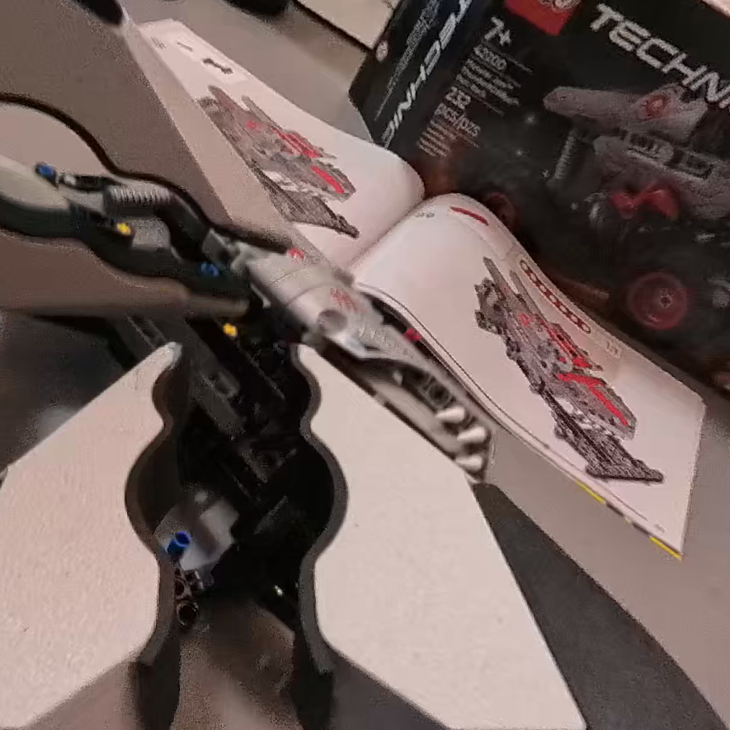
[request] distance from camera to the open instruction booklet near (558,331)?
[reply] 38.2 centimetres
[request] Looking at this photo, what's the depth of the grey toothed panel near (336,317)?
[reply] 18.5 centimetres
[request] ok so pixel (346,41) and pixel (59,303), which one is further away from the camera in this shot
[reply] pixel (346,41)
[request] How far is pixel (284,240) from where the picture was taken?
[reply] 16.4 centimetres
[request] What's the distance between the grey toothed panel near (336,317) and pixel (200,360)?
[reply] 4.0 centimetres
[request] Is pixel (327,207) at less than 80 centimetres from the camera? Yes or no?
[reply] yes
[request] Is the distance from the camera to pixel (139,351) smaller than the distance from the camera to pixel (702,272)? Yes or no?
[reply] yes
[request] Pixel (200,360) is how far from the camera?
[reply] 18.3 centimetres
